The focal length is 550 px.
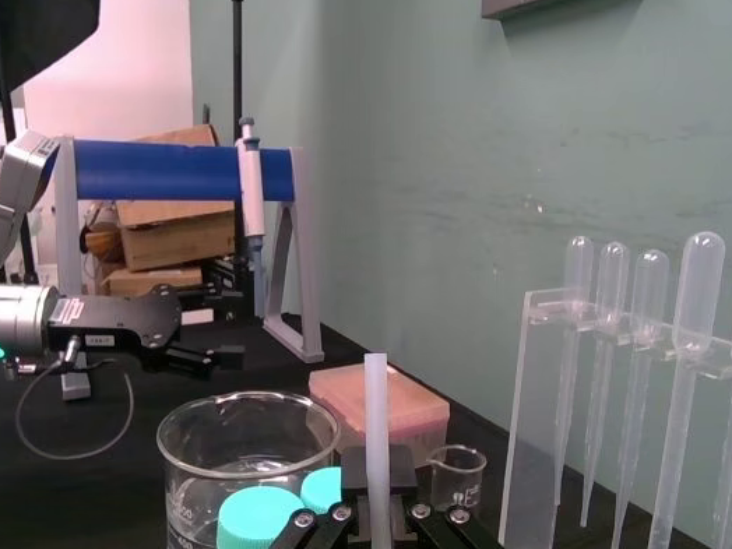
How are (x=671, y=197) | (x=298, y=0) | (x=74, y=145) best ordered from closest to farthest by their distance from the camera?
(x=74, y=145)
(x=671, y=197)
(x=298, y=0)

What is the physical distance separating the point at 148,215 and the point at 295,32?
79.4 cm

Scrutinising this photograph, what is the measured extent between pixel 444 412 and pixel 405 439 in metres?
0.044

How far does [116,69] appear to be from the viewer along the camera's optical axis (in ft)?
7.996

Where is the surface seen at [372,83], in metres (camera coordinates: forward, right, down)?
(1.232, 0.013, -0.431)

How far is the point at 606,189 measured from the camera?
2.449 ft

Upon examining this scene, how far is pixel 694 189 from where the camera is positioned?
0.649 metres

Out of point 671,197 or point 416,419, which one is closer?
point 416,419

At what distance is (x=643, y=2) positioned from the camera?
26.96 inches

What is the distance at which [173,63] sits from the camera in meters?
2.562

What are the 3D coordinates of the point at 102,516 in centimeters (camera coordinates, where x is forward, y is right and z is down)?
(38.8, -19.0, 17.5)

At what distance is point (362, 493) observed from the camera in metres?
0.155

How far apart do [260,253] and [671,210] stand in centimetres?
50.8

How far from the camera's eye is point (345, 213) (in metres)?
1.378

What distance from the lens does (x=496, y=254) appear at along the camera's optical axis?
93.6 cm

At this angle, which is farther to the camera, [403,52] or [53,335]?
[403,52]

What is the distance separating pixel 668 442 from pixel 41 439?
1.637ft
